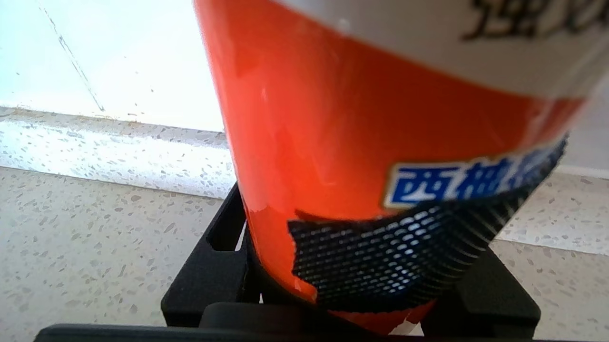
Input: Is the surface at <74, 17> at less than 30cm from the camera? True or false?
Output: true
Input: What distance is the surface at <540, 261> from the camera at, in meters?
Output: 0.162
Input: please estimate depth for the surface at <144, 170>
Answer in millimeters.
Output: 186
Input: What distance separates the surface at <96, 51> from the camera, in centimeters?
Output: 14.9
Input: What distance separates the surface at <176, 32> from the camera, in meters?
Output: 0.135
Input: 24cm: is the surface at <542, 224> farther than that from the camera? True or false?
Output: false
